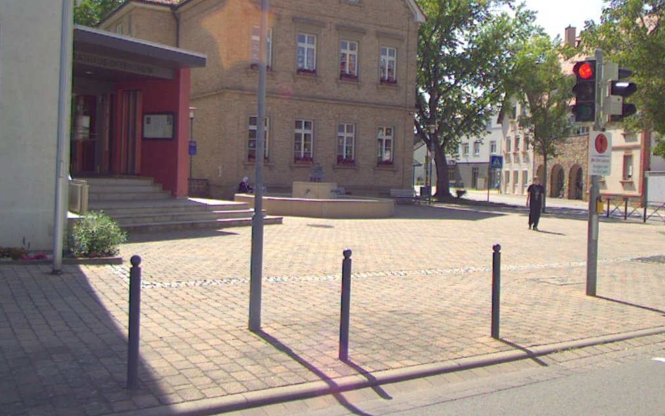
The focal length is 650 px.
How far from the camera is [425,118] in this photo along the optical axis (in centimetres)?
4363

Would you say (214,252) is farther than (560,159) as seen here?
No

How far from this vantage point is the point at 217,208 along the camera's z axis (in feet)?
53.0

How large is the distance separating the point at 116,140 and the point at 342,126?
16238 mm

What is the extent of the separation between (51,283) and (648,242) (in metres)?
15.0

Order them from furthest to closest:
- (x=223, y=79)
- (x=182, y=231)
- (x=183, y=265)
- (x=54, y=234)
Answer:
(x=223, y=79) > (x=182, y=231) > (x=54, y=234) > (x=183, y=265)

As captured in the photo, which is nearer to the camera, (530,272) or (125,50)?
(530,272)

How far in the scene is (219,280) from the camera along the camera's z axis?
8.50m

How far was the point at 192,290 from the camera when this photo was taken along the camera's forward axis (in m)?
7.67

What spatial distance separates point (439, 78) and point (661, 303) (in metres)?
38.3

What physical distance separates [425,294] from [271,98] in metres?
23.8

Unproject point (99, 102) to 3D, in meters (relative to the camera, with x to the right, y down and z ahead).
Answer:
(-6.91, -3.00, 18.96)

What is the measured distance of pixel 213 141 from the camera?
30.7 m

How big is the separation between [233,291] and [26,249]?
3.66 m

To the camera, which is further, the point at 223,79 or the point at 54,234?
the point at 223,79

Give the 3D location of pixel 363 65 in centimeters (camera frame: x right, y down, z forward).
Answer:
(159, -713, 3375)

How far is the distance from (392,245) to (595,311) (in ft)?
19.6

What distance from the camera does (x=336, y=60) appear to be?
108 feet

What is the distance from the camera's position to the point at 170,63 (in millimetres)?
17583

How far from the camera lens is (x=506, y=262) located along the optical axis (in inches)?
460

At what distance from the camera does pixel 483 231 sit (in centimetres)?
1752

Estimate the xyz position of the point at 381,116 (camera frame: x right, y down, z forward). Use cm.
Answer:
(260, -472, 3469)

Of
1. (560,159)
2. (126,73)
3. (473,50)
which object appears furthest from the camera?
(560,159)
